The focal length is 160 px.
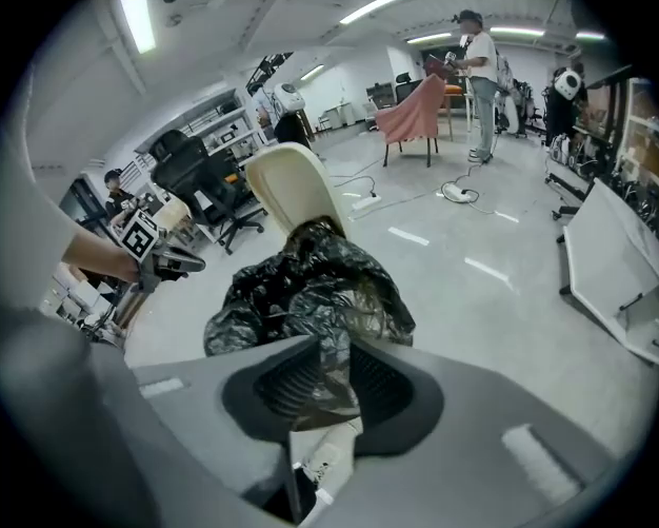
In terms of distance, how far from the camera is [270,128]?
66.45 inches

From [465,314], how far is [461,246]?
37.0 centimetres

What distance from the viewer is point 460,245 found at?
67.4 cm

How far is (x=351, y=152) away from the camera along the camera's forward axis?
101.94 inches

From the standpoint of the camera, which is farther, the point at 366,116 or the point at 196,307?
the point at 366,116

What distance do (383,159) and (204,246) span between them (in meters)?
2.756

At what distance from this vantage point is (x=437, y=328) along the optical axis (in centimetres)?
50.3

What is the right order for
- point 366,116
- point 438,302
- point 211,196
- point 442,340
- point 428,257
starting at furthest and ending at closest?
point 366,116, point 211,196, point 428,257, point 438,302, point 442,340

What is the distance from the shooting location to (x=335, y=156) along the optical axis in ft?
8.777

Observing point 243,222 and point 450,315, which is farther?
point 243,222

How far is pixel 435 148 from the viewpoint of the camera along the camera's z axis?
1504mm

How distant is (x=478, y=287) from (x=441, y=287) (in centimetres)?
16.8

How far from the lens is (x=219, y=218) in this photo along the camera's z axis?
1220 millimetres

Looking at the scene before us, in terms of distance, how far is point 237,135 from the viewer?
6.806ft

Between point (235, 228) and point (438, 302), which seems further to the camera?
point (235, 228)

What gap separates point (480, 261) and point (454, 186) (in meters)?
0.733

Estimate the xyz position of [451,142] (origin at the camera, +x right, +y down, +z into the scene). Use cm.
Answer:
(184.2, -183.5, 167.9)

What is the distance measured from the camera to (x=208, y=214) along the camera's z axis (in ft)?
3.746

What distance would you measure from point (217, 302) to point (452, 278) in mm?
1482

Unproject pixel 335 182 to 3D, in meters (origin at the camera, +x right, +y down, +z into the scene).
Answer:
(0.065, -0.937, 1.710)

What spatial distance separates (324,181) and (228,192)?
4.437 ft

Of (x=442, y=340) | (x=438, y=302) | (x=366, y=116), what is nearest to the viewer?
(x=442, y=340)

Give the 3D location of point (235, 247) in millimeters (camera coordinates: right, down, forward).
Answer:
(-979, -171, 1512)
